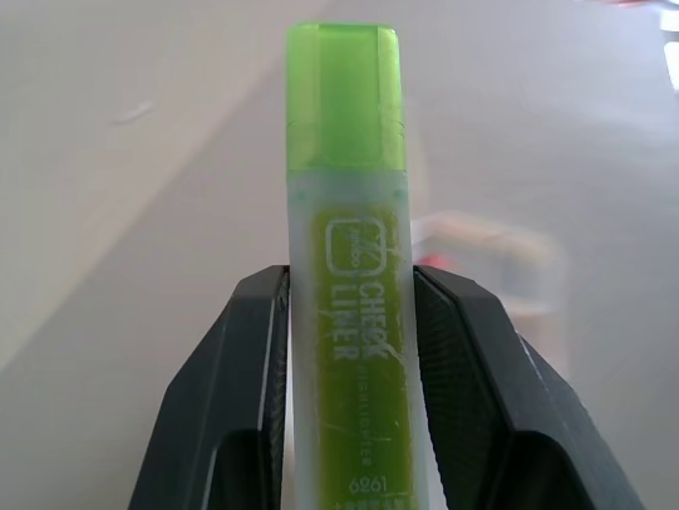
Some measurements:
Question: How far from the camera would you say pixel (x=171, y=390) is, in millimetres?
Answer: Maybe 64 mm.

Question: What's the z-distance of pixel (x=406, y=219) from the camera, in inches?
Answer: Pixel (x=406, y=219) sits about 3.7 in away.

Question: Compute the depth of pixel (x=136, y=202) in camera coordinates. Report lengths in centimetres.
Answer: Looks like 35.1 cm.

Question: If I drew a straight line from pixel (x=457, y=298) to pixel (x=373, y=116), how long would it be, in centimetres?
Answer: It comes to 4.0 cm.

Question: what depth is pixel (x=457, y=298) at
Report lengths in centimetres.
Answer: 7.8 cm.

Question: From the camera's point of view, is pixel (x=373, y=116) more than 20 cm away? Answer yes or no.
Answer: No

